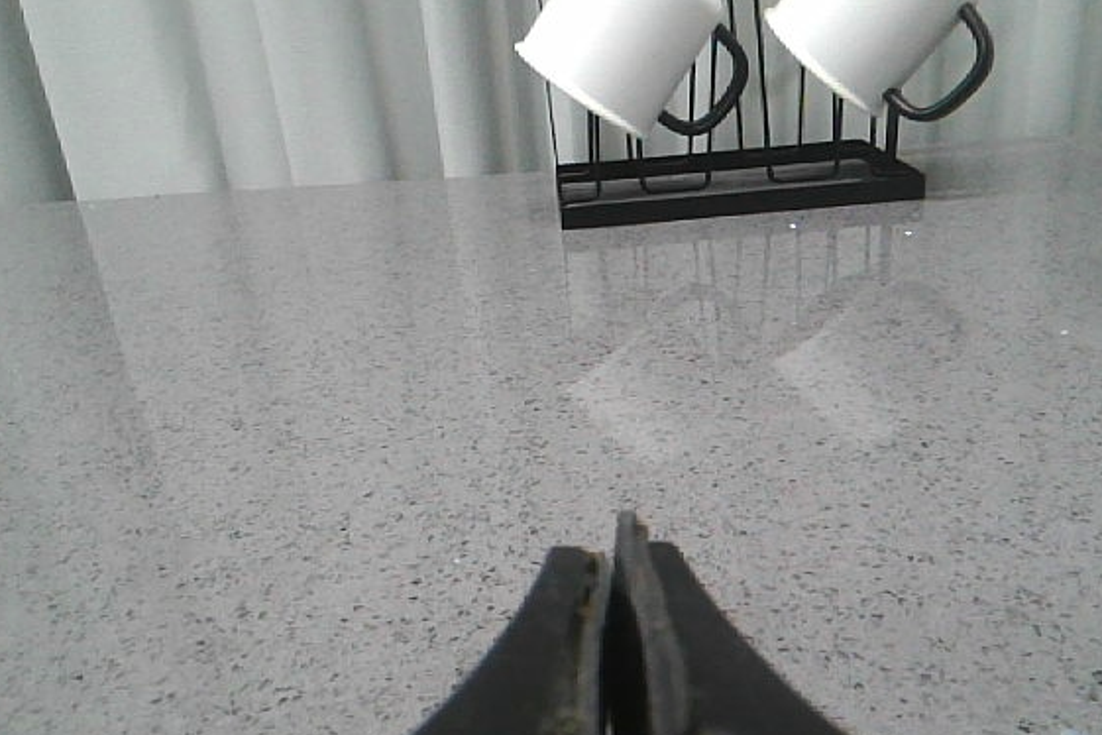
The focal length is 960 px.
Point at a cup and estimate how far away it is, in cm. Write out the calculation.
Position in the image: (861, 20)
Edge pixels: (780, 41), (991, 41)
Size in pixels = 991 - 780 = 211 px
Actual size ≈ 11.4 cm
Distance from the camera = focal length × actual size / size in pixels = 960 × 11.4 / 211 = 51.9 cm
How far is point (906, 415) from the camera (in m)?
0.335
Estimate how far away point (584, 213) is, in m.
0.593
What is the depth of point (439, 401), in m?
0.377
